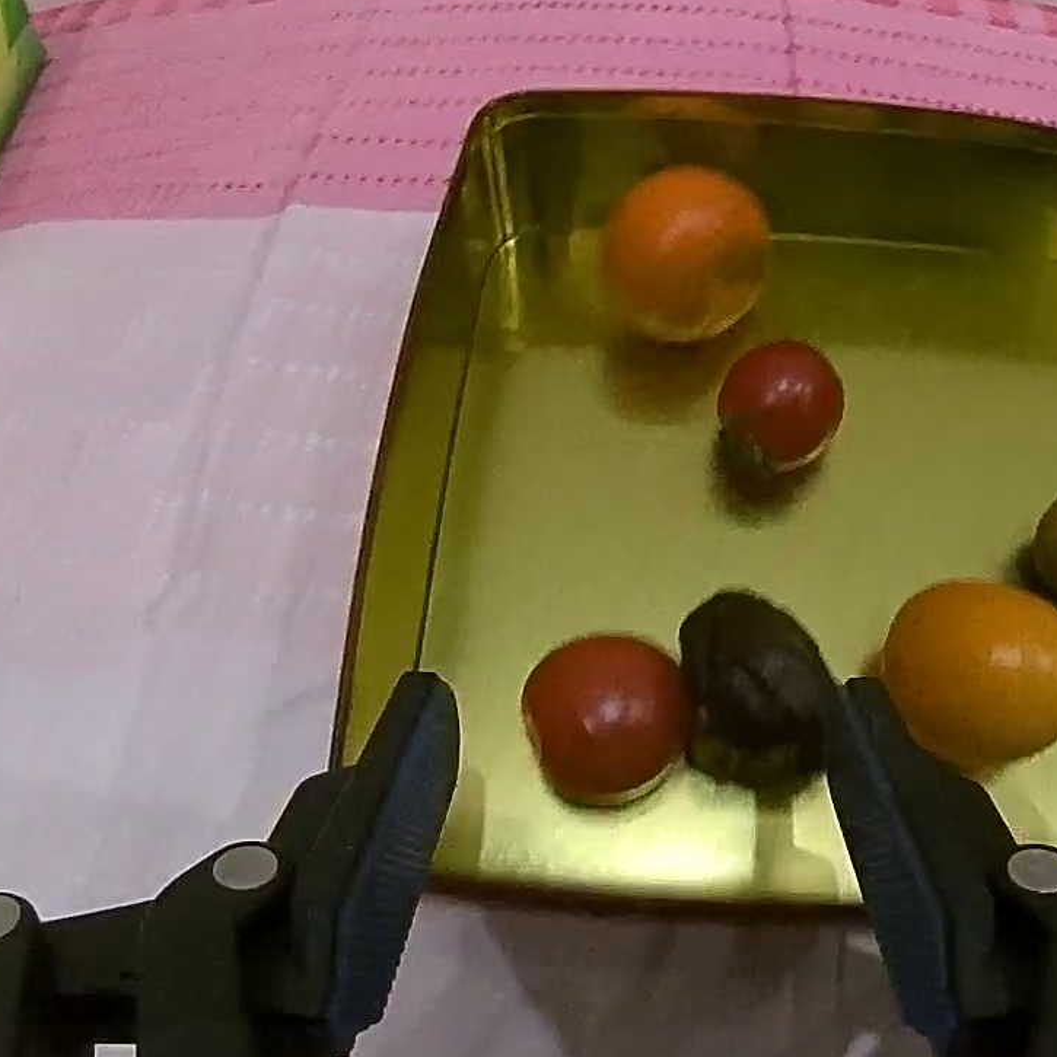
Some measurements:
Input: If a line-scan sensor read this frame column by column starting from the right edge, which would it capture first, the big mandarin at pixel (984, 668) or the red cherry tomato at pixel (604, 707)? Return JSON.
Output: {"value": "the big mandarin"}
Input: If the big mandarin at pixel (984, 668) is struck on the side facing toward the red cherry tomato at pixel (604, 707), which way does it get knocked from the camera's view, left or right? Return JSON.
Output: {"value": "right"}
